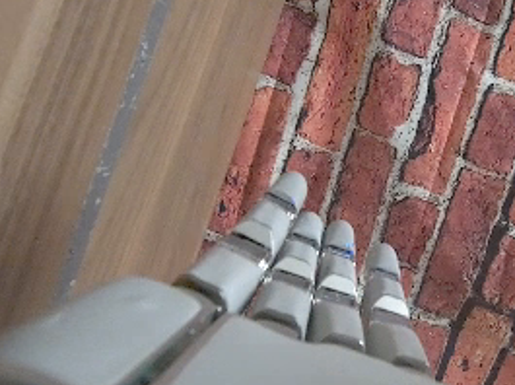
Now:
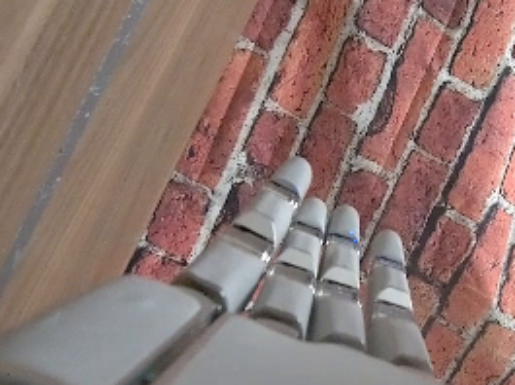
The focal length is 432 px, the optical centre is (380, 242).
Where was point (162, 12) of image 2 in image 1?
[172, 64]
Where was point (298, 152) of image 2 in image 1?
[335, 189]
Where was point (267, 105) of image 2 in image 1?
[296, 144]
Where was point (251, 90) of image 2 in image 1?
[278, 130]
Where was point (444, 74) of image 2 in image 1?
[487, 77]
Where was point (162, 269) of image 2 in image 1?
hidden
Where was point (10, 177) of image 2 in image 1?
[9, 301]
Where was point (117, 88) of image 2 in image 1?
[130, 161]
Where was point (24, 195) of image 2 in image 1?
[32, 314]
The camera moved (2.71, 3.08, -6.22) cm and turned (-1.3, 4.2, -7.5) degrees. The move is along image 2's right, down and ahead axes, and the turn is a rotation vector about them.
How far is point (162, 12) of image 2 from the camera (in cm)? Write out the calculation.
Same point in image 1: (172, 64)
Lens distortion: small, but non-square pixels can throw off triangulation
Depth by eye ≈ 32.6 cm
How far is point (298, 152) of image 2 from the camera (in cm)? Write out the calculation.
Same point in image 1: (335, 189)
Lens distortion: small, but non-square pixels can throw off triangulation
Depth by eye ≈ 59.5 cm
